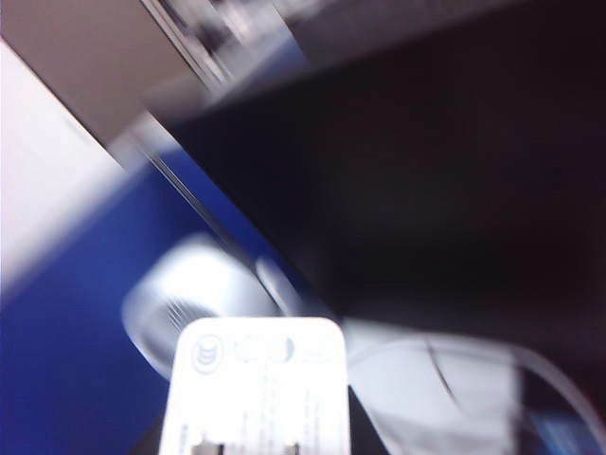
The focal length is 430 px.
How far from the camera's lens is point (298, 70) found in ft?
0.881

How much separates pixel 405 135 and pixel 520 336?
23.7 centimetres

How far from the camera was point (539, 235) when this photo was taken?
10.94 inches

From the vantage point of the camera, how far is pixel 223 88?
324 mm

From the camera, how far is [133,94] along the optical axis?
4.679 ft

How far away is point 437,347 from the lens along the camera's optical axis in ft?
2.059

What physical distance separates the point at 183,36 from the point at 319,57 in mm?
1418

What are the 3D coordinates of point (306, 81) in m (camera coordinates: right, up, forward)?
(-0.001, 0.090, 0.269)

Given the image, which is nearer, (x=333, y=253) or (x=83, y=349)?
(x=333, y=253)

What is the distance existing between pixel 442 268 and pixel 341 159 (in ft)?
0.422

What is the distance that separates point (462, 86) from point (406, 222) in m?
0.124

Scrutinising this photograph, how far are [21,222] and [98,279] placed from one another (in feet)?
2.803

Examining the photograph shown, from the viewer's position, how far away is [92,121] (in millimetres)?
1366

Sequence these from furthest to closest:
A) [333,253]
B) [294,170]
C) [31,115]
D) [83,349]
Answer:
[31,115]
[83,349]
[333,253]
[294,170]

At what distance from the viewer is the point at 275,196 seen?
1.260 ft

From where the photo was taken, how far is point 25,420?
0.603m

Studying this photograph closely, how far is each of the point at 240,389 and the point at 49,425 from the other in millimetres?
704

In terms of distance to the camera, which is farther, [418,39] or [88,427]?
[88,427]

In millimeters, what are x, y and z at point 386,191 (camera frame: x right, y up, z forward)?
(56, 25, 310)

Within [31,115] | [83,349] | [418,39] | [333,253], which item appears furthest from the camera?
[31,115]

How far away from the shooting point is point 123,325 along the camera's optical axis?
2.240 feet

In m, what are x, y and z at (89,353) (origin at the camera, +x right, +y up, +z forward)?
(-0.332, -0.192, 0.655)

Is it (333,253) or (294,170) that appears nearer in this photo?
(294,170)
